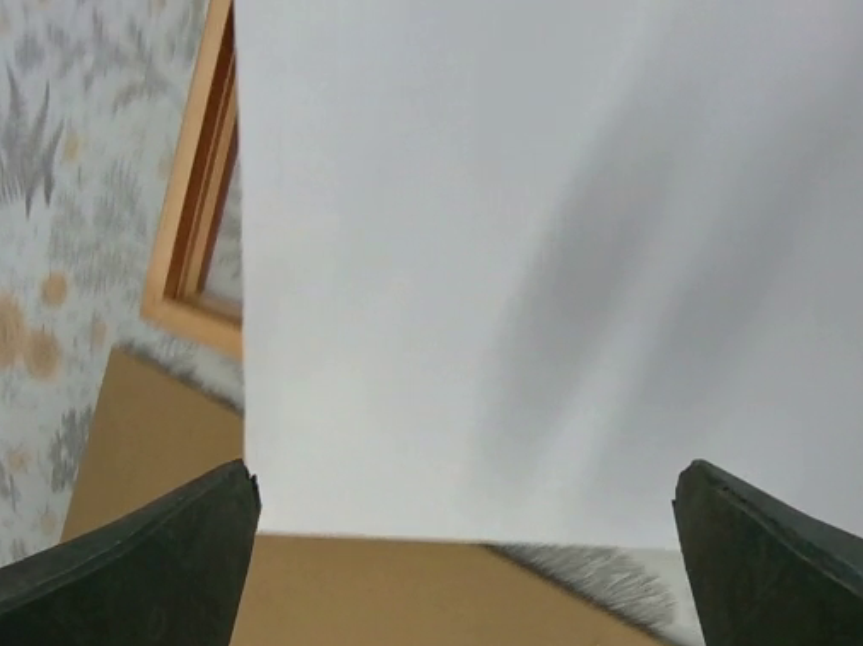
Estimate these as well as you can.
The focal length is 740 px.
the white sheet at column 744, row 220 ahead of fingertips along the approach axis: 0.13 meters
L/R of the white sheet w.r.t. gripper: Right
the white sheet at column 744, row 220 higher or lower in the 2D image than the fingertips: Higher
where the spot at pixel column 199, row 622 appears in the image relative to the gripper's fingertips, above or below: Below
